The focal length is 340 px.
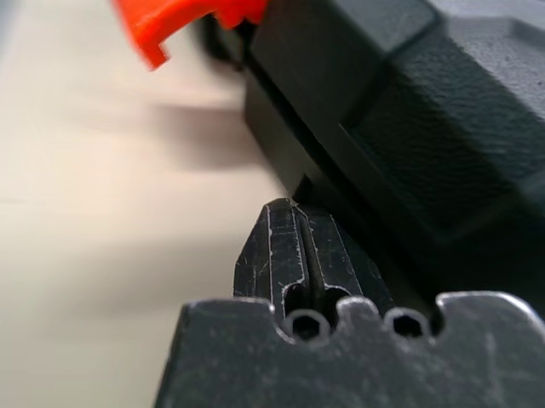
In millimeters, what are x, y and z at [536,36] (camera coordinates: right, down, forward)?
(50, -31, 62)

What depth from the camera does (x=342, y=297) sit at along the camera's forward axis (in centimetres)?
6.1

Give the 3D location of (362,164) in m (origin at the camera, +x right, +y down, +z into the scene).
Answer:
(0.020, -0.008, 0.071)

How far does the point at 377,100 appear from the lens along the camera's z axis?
0.210ft

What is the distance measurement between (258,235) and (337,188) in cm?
2.2

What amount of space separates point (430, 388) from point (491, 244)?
3.4cm

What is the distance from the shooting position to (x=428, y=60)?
2.27 inches

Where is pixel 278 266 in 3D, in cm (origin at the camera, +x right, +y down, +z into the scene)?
(0.2, 1.2, 6.4)

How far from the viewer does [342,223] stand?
0.269 feet

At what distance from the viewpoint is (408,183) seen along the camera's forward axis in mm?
65

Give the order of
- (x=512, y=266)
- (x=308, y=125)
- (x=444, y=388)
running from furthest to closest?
(x=308, y=125)
(x=512, y=266)
(x=444, y=388)

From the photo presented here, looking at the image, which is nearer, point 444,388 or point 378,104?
point 444,388

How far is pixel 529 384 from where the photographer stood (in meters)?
0.041

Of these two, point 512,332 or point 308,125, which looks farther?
point 308,125

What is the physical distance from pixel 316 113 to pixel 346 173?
0.052 ft

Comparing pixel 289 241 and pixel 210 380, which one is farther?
pixel 289 241

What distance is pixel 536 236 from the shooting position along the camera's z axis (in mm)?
58

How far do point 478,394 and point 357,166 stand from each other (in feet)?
0.148

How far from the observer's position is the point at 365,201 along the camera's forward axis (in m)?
0.075

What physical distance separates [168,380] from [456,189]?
0.188 ft

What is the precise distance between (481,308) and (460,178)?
0.076 ft

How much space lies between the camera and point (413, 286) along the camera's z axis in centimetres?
7.1

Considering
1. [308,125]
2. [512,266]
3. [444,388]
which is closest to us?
[444,388]
